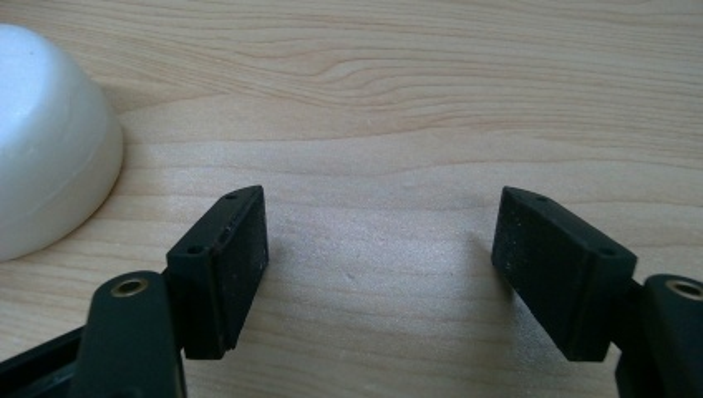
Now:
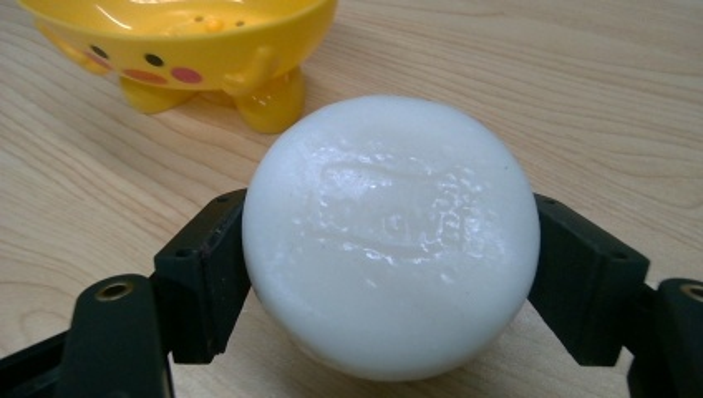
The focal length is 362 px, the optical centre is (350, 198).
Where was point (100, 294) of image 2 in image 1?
on the gripper
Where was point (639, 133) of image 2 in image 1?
[284, 24]
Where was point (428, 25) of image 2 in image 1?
out of view
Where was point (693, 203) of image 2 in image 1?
[320, 70]
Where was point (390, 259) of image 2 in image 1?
out of view
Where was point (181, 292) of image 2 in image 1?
on the gripper
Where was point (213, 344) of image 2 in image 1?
on the gripper
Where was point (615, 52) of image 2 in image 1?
out of view
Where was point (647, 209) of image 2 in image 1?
[279, 83]
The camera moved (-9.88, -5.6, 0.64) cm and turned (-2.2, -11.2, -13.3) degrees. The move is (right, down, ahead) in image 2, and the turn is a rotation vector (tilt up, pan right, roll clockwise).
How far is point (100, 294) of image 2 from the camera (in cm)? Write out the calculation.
Match in image 1: it moves with the camera, so can't triangulate
Depth ≈ 6.3 cm
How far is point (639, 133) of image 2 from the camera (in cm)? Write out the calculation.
Match in image 1: (284, 24)
Lens distortion: small
With the camera's turn undone = (284, 24) rotated by (2.2, 11.2, 13.3) degrees = (398, 5)
Disparity in x = 398 - 639 = -241 px
Pixels from centre = 398 - 350 = 48 px
Depth = (focal length · move right - pixels from centre · move ahead) / disparity = (362 · (-9.88) - 48 · 0.64) / (-241) = (-3576.56 - 30.72) / (-241) = -3607.28 / (-241) = 15.0 cm
